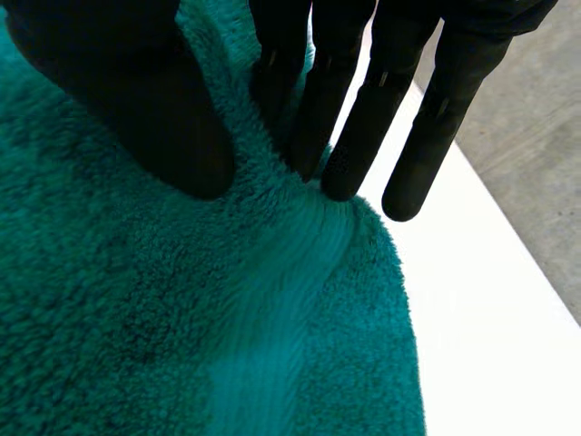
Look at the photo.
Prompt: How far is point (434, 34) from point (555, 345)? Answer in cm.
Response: Roughly 50.9 centimetres.

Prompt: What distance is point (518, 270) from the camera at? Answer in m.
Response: It's 0.415 metres away.

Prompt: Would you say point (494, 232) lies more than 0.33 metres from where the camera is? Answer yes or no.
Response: yes

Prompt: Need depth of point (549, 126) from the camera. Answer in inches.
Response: Approximately 18.8 inches.

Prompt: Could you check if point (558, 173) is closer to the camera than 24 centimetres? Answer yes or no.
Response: no

